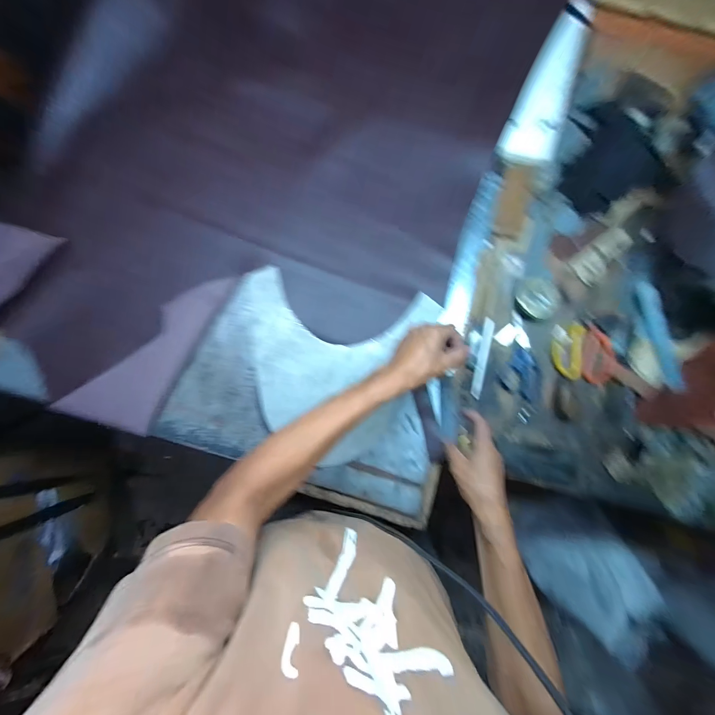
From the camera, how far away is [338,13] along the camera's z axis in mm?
530

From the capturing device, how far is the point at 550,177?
0.570 metres

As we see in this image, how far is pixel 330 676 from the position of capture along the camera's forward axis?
0.201 metres

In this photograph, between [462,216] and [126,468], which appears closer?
[462,216]

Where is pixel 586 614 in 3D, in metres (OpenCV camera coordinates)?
(0.575, 0.644, 0.780)

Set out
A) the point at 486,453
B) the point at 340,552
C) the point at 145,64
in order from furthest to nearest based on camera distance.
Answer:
the point at 145,64
the point at 486,453
the point at 340,552

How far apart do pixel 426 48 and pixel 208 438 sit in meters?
0.730

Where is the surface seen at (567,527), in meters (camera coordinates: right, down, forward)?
(0.585, 0.474, 0.867)

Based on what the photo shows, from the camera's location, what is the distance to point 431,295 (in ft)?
1.811

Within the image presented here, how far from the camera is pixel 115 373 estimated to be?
52.0 centimetres

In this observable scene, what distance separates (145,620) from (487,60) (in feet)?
2.588

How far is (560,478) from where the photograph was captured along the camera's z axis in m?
0.544

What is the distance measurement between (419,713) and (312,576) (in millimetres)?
138

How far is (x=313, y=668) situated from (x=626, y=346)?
69.5cm

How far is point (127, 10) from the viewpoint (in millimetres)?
502

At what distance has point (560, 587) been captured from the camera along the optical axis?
86.1 cm

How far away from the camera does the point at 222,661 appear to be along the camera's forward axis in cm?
19.2

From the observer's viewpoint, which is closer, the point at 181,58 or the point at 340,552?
the point at 340,552

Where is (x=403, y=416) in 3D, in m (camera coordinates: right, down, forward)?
(0.078, 0.100, 0.527)

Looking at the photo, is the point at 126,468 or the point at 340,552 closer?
the point at 340,552

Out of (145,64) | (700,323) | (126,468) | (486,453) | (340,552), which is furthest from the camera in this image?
(126,468)

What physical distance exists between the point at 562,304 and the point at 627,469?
0.335 m

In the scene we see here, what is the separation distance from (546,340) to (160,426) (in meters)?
0.690
